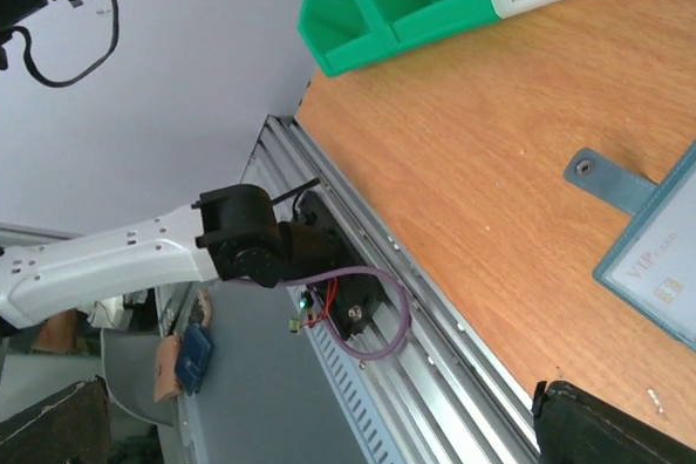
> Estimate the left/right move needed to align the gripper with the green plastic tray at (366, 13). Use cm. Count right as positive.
4
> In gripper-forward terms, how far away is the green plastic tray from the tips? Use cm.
41
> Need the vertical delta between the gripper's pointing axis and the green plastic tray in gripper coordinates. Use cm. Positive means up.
8
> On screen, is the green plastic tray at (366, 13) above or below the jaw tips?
above
